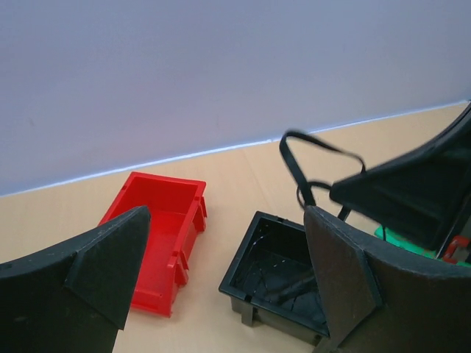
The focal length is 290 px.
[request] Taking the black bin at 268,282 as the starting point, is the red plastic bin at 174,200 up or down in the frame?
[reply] Up
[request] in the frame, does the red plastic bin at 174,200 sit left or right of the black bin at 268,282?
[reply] Left
